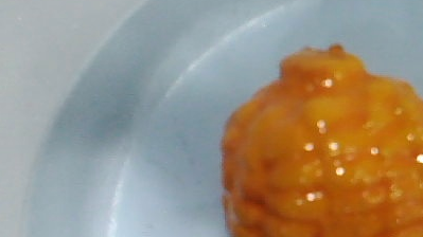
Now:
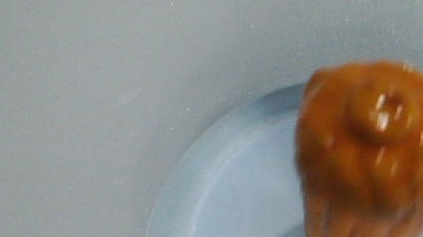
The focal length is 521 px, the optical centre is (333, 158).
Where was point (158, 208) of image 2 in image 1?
[48, 186]
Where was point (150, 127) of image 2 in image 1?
[35, 33]
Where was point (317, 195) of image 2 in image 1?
moved
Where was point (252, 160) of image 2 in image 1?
[219, 92]
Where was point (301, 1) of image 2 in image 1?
out of view
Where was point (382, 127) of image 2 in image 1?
moved
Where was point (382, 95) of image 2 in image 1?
moved
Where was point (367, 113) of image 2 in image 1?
moved
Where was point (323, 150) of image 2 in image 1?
moved
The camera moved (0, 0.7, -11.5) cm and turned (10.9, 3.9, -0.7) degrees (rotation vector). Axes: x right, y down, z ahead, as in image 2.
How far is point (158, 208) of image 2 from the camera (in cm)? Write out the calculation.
Same point in image 1: (48, 186)
Lens distortion: small
Corrected for the turn = (48, 186) rotated by (-10.9, -3.9, 0.7) degrees = (-10, 287)
Parallax in x = -10 - 158 = -168 px
Pixels from centre = -10 - 333 = -343 px
Depth = (focal length * move right - pixels from centre * move ahead) / parallax = (521 * 0 - (-343) * (-11.5)) / (-168) = (0 - 3944.5) / (-168) = -3944.5 / (-168) = 23.5 cm
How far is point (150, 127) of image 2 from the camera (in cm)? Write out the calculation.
Same point in image 1: (35, 33)
Lens distortion: small
Corrected for the turn = (35, 33) rotated by (-10.9, -3.9, 0.7) degrees = (-4, 128)
Parallax in x = -4 - 150 = -154 px
Pixels from centre = -4 - 333 = -337 px
Depth = (focal length * move right - pixels from centre * move ahead) / parallax = (521 * 0 - (-337) * (-11.5)) / (-154) = (0 - 3875.5) / (-154) = -3875.5 / (-154) = 25.2 cm
